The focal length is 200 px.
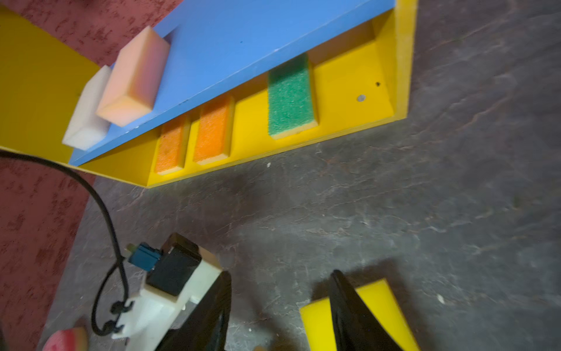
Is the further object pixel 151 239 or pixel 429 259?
pixel 151 239

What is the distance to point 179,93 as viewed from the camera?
0.21 m

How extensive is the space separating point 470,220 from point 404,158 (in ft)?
0.24

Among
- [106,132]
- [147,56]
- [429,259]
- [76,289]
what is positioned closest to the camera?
[429,259]

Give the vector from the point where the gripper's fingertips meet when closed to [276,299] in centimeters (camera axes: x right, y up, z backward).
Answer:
(0.1, -9.4, -14.2)

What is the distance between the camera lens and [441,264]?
0.17 meters

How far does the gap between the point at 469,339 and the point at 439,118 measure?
186 millimetres

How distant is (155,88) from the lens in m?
0.23

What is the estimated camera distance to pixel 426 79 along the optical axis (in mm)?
228

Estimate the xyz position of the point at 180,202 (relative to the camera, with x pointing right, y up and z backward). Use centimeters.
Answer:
(-18.6, -5.9, -38.2)

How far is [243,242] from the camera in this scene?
284 mm

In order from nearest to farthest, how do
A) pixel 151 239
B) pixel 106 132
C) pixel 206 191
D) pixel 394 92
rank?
pixel 394 92 → pixel 106 132 → pixel 206 191 → pixel 151 239

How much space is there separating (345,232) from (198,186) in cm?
27.1

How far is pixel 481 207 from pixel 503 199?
1.6 cm

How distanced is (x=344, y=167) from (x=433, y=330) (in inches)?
6.27

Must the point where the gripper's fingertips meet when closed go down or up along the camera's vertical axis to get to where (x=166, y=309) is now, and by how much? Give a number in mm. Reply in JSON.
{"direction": "down", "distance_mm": 42}

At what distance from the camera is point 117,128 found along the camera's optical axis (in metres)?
0.27

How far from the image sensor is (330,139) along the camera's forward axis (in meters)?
0.27

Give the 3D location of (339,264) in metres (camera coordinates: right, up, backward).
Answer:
(0.068, -0.096, -0.215)

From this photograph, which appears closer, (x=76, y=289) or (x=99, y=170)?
(x=99, y=170)

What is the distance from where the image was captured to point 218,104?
364mm

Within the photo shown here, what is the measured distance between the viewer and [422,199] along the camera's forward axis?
196 mm

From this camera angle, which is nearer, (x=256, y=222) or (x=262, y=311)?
(x=262, y=311)

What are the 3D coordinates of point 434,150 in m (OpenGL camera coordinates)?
(0.163, 0.019, -0.204)

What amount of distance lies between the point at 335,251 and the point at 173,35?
1.096ft

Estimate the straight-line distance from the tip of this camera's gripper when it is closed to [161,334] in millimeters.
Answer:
111

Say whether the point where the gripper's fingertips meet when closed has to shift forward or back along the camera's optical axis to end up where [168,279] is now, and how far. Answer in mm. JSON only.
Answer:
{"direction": "forward", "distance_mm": 44}
